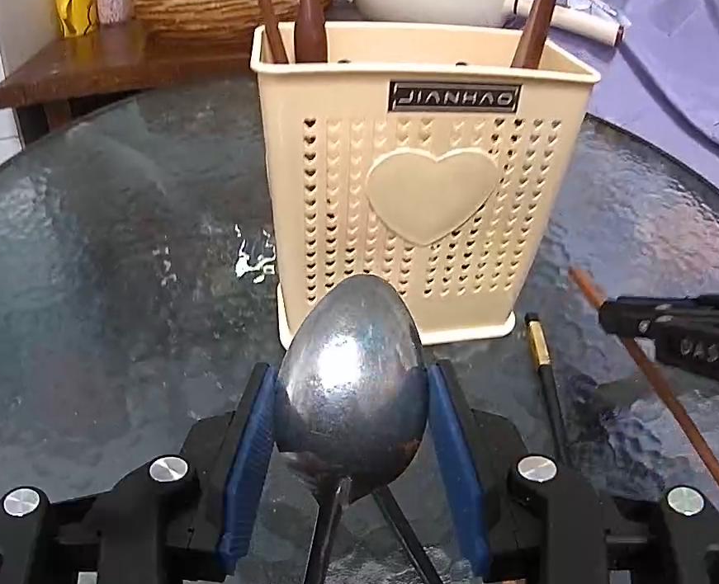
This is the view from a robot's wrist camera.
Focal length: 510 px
how far apart pixel (171, 134) and pixel (361, 212)
Measure in metres. Round it. Just the number. -> 0.34
How far from the camera would you say pixel (466, 363) is, in metres? Round it. Just the number. -> 0.27
Guess how far pixel (193, 372) is from the lens. Measure in metres. Round it. Just the number. -> 0.26
Depth-wise, which is further back, pixel (171, 134) or pixel (649, 482)? -> pixel (171, 134)
depth from camera for pixel (361, 212)
Measure in metres. Round it. Just the number. -> 0.21
What depth does the camera see pixel (530, 120) at, in metres? Round it. Just the number. -> 0.19
Distance between pixel (706, 365) and pixel (193, 372) please
Measure in metres. Round it. Just the number. -> 0.24
What's the distance from my viewpoint to pixel (706, 365), in metres? Round it. Just the number. -> 0.15
